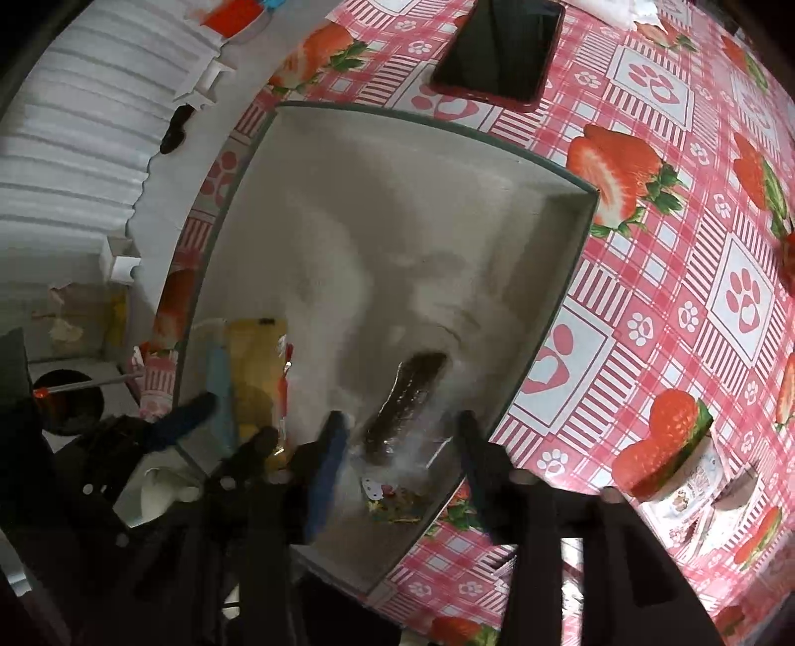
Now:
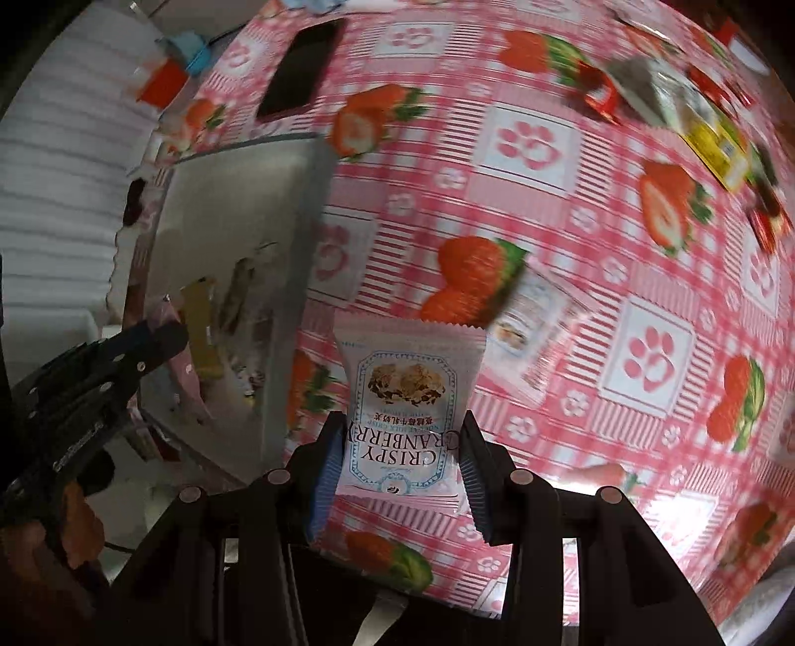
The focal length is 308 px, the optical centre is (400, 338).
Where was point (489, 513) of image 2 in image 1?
on the gripper
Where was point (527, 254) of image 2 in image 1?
[711, 419]
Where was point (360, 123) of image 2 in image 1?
[607, 180]
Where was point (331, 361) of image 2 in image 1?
hidden
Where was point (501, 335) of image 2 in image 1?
[675, 499]
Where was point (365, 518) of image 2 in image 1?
[467, 609]
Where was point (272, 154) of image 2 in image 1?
[475, 160]
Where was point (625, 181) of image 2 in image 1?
[781, 359]
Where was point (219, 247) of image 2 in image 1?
[348, 272]
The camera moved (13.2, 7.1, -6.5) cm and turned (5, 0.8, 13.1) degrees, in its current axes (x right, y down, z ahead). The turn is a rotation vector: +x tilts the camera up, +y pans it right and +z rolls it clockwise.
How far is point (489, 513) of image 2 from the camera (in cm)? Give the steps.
Same point in image 1: it moves with the camera, so can't triangulate
Estimated depth ~ 6.8 cm
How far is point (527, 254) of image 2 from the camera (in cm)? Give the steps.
Same point in image 1: (711, 419)
Lens distortion: too large to triangulate
Estimated depth ~ 18.4 cm
